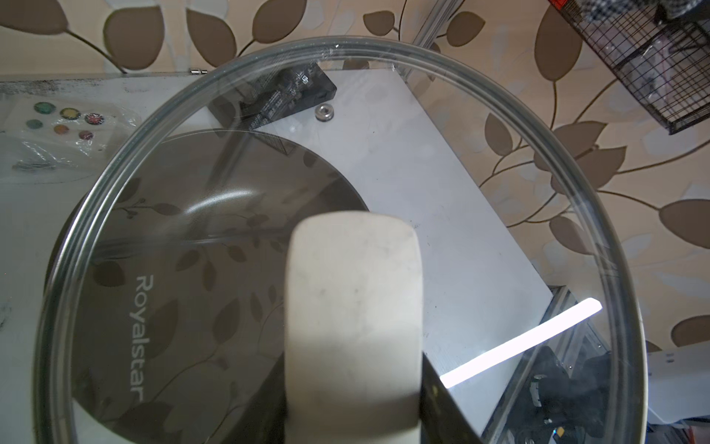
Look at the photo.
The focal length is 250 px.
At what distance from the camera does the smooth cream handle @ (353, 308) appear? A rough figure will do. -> 7 cm from the camera.
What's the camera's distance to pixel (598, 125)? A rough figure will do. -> Estimated at 49 cm.
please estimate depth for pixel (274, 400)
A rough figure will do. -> It's about 7 cm away.
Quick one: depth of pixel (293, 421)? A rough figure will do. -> 7 cm.
